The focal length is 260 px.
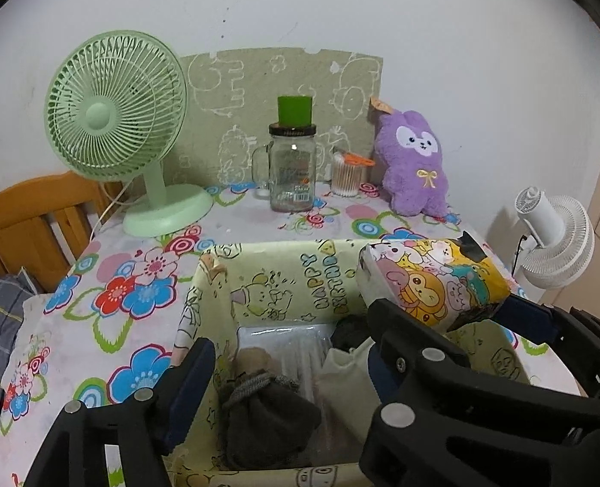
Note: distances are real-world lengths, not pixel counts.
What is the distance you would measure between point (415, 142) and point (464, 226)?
0.179 meters

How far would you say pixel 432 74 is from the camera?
1.401 ft

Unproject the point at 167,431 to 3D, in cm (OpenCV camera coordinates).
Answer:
(-3.8, 5.3, 5.5)

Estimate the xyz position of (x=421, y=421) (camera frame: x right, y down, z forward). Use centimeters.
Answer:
(2.7, 3.7, 4.2)

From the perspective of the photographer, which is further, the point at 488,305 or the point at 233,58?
the point at 233,58

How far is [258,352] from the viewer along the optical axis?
196 mm

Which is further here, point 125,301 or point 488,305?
point 125,301

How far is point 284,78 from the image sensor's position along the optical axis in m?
0.430

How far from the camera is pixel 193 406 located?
74 mm

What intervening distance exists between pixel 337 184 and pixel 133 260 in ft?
1.224

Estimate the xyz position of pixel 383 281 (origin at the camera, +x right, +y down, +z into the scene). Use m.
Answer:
(0.036, 0.016, 0.109)

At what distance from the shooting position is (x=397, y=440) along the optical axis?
3.9cm

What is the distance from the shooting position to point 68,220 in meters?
0.480

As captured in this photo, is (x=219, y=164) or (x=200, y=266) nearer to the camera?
(x=200, y=266)

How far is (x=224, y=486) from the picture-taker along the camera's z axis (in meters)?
0.063

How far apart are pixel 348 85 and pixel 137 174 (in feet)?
1.329

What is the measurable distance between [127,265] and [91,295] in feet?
0.231

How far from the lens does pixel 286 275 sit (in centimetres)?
19.5

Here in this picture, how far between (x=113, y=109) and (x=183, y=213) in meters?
0.211

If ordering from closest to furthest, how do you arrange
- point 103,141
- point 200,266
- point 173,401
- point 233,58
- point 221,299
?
point 173,401
point 200,266
point 221,299
point 103,141
point 233,58

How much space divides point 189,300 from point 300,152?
300 mm

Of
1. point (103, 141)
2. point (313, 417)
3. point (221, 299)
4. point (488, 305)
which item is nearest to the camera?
point (488, 305)

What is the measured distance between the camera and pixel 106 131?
0.236 meters
